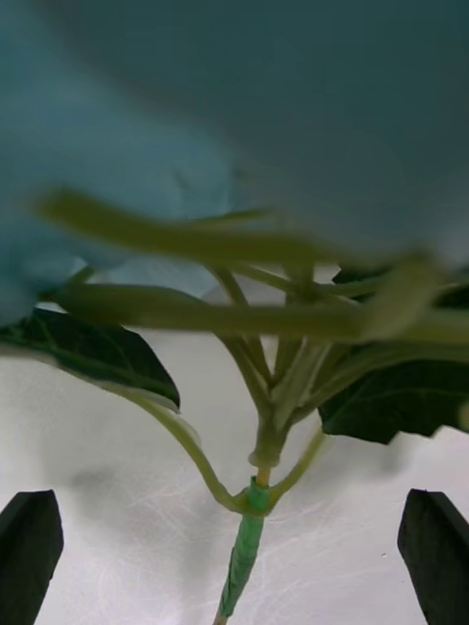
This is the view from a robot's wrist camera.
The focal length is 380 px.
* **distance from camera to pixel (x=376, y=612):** 5.4 inches
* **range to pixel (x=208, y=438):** 4.5 inches
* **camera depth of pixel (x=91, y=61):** 3.5 inches
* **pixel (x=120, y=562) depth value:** 4.9 inches
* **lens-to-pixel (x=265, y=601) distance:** 5.2 inches
